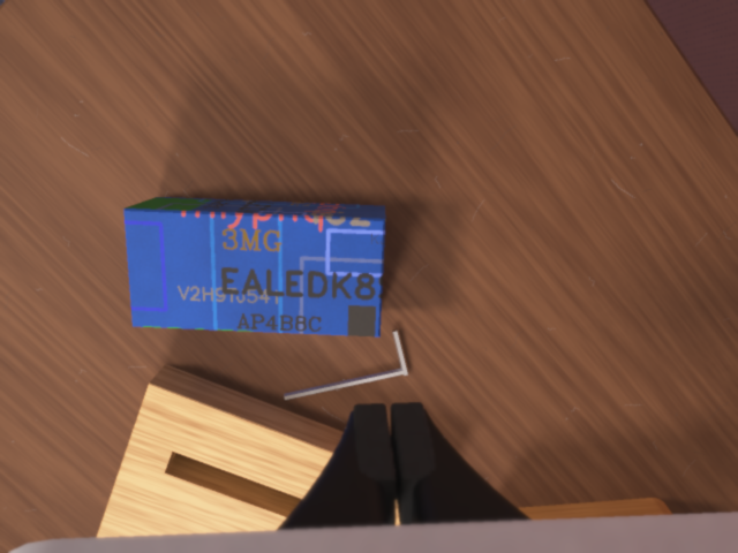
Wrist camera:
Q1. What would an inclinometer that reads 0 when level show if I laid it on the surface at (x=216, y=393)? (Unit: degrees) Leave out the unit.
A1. 90

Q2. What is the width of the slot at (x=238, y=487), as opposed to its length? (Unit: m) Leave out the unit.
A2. 0.012

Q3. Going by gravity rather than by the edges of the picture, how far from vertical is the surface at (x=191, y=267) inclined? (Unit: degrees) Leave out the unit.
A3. 90

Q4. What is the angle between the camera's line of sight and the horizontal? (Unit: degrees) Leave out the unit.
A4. 75

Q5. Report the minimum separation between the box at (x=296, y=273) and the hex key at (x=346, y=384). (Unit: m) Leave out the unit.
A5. 0.011

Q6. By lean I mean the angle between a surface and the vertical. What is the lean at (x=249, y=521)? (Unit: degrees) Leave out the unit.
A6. 90

